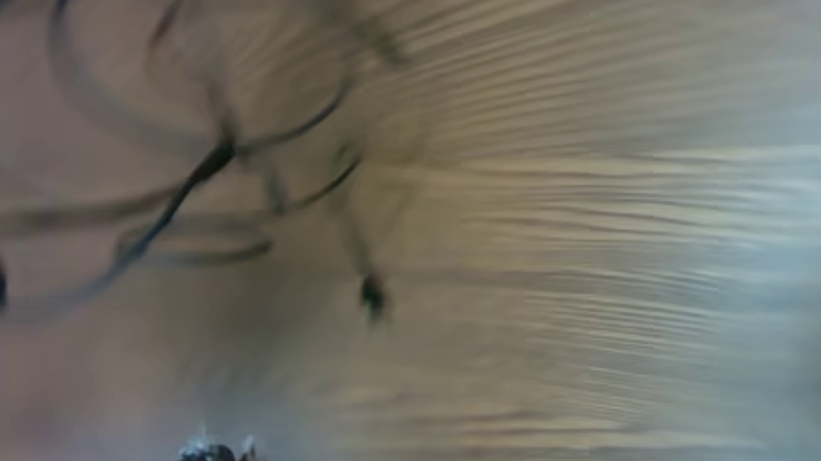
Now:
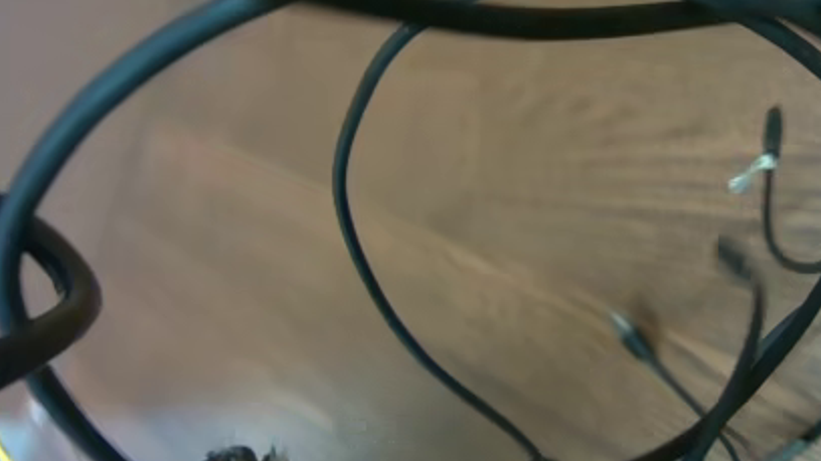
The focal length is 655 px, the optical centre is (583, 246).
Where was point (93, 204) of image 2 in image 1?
out of view
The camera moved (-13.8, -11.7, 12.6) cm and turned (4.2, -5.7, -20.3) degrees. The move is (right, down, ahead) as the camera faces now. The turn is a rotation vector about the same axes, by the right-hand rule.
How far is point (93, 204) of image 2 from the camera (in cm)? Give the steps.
Match in image 1: out of view, so can't triangulate
Depth by eye ≈ 73.8 cm
